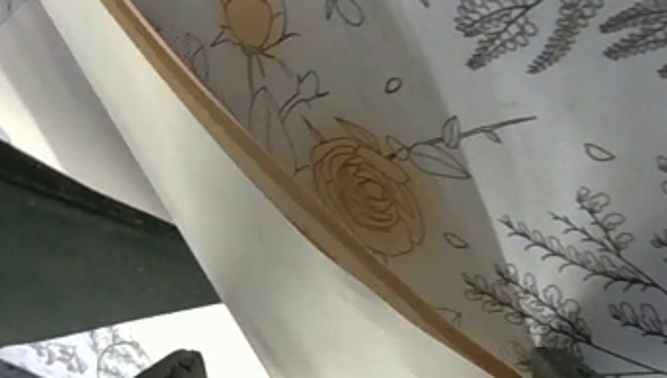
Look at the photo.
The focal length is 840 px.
Taking depth into account, what's the distance between the spot at (355,8) and the spot at (592,307)?
6.0 cm
More than 20 cm between the camera and the spot at (355,8)? Reply YES or NO.
NO
The spot at (72,63) — depth?
21.0 cm
How much larger is the depth of the spot at (4,363) than that of the spot at (592,307)?
38.5 cm
